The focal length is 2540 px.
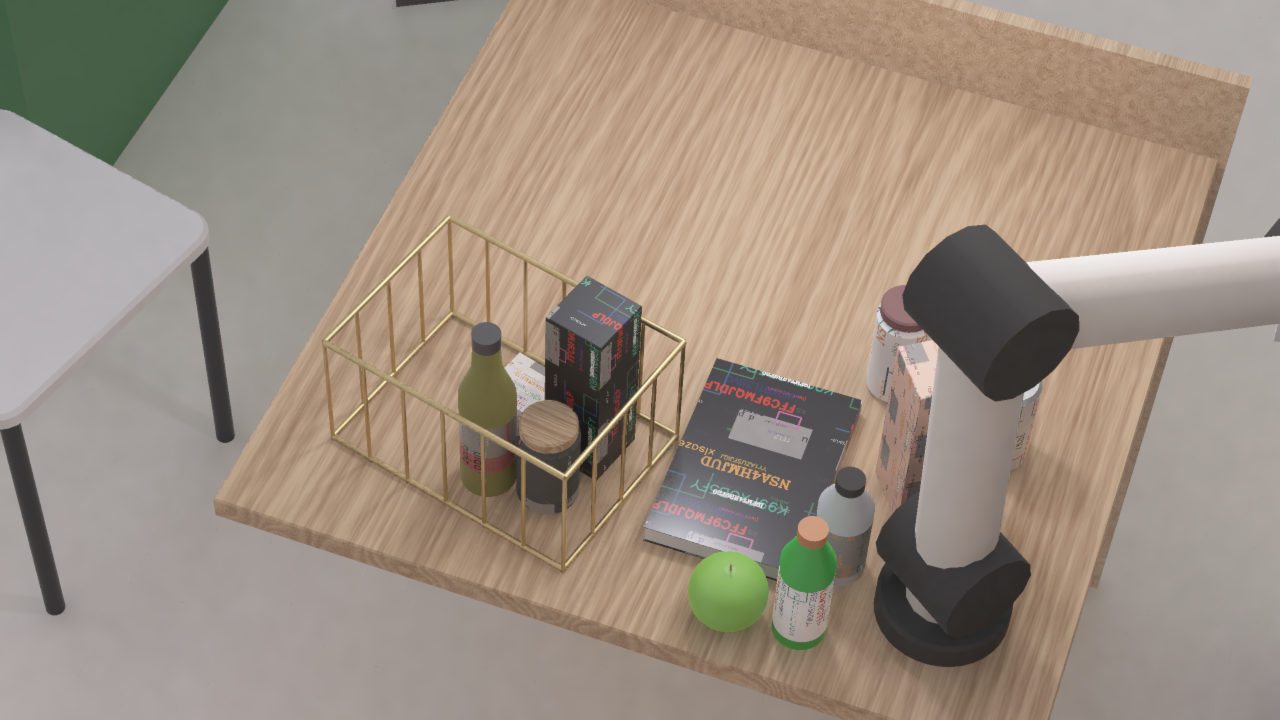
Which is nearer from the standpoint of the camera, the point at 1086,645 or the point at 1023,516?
the point at 1023,516

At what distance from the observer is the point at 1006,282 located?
2175 millimetres

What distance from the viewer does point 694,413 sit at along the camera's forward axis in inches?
107.28

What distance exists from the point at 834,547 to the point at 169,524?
1.465 meters

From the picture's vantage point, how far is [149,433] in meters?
3.837

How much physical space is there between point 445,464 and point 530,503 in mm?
103

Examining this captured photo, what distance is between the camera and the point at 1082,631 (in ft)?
12.032

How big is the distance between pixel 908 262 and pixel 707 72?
378mm

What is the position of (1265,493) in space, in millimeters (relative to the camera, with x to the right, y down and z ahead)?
(946, 202, 3839)

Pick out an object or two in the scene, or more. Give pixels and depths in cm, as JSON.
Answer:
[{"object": "book", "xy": [751, 465], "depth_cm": 268.3}]

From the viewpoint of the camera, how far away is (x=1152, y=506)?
381.6 cm

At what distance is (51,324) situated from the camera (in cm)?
336.9

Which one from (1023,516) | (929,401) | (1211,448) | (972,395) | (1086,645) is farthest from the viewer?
(1211,448)

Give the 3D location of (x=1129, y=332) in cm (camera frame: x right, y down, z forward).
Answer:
(43.4, -2.4, 225.1)

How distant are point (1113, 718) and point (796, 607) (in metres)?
1.211

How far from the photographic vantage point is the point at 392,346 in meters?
2.733

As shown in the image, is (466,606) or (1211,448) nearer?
(466,606)

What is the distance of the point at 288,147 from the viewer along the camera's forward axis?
4.231 metres
